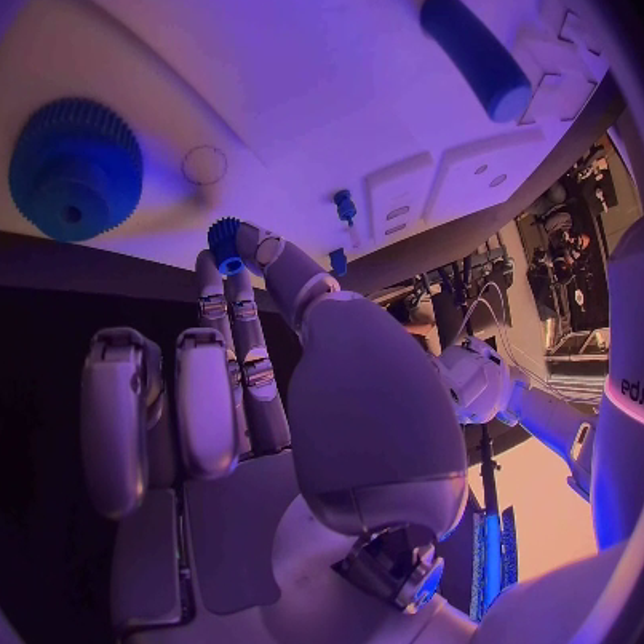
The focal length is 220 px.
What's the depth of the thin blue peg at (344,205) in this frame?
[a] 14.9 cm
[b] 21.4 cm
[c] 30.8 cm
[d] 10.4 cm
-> [a]
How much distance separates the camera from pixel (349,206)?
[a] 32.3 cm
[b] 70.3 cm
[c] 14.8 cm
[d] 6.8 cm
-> [c]
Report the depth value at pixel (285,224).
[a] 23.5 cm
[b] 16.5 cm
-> [b]
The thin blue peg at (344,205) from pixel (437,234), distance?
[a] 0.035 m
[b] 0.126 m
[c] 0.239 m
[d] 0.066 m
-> [c]
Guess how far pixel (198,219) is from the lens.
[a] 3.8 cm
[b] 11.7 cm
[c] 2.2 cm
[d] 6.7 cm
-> [b]
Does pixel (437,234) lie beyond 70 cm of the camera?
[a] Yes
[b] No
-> [b]
